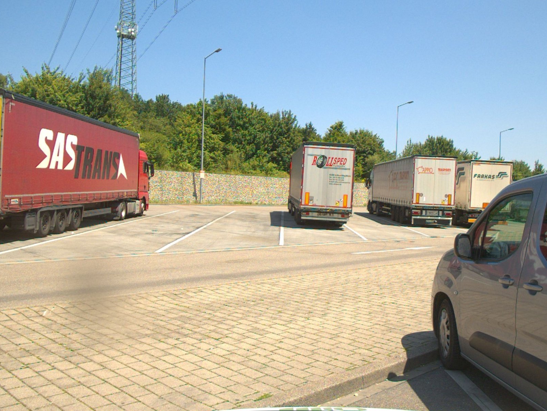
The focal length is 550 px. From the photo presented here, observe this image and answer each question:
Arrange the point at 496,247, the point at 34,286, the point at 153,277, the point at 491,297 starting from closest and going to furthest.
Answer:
the point at 491,297 < the point at 496,247 < the point at 34,286 < the point at 153,277

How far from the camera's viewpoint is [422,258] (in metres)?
14.5

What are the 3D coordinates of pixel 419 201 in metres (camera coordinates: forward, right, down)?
(31.92, 8.53, -0.23)

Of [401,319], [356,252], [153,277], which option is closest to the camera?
[401,319]

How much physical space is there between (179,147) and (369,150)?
28082 mm

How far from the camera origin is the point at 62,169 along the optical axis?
1884 centimetres

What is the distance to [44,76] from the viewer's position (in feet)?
147

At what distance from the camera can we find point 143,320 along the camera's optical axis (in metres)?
6.36

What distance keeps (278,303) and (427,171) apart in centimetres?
2613

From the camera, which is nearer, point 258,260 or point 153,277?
point 153,277

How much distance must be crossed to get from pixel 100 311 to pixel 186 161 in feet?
146

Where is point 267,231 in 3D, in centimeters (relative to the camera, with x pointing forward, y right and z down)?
(2431, -26, 106)

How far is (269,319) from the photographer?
6.62 m

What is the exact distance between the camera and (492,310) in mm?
4212

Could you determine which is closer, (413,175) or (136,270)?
(136,270)

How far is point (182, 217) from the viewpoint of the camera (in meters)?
31.0

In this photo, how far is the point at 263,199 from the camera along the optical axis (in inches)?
2122

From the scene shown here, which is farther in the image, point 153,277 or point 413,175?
point 413,175

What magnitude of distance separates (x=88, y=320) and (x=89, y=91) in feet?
138

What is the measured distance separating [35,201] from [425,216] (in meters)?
22.0

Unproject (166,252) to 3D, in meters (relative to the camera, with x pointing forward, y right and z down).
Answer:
(15.67, -3.00, 1.27)

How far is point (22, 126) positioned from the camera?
1586 cm

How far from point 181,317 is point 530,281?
4059 millimetres
